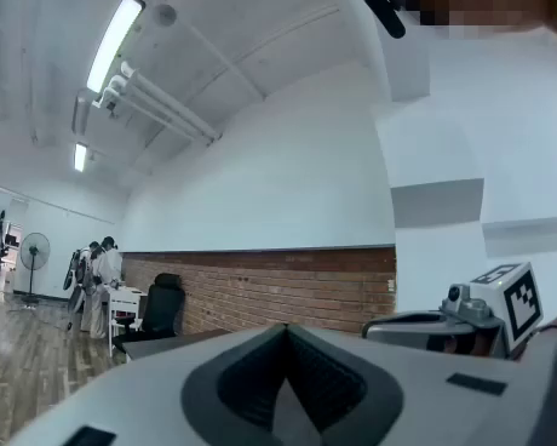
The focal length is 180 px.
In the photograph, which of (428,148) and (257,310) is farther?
(257,310)

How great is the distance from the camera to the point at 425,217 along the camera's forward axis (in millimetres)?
670

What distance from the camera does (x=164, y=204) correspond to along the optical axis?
2444 millimetres

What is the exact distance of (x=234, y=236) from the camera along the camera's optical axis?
1418 millimetres

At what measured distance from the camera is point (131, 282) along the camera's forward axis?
2.998 metres

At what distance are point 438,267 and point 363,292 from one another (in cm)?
42.9

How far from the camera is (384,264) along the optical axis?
0.906 metres

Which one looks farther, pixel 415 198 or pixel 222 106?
pixel 222 106

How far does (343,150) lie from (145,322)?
2.493 m

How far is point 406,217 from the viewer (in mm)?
713

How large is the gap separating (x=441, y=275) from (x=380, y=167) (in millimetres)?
633

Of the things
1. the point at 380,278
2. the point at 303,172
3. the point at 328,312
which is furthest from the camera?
the point at 303,172

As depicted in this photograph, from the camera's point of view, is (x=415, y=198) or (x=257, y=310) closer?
(x=415, y=198)

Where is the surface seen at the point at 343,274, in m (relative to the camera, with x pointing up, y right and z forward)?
(-0.305, 0.386, 1.020)

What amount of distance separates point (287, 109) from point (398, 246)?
1443mm

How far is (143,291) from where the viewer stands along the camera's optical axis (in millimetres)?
2529

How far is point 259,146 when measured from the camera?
5.116 feet

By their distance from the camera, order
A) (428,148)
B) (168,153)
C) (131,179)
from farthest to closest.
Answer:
(131,179) → (168,153) → (428,148)

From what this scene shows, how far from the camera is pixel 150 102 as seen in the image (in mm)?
1434

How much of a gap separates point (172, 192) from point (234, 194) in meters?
1.398

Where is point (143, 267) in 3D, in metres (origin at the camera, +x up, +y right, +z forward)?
(-0.749, -2.379, 2.735)

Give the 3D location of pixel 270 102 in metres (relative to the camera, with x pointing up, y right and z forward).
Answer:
(1.236, -0.083, 1.693)

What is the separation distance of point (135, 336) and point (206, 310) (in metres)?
0.862
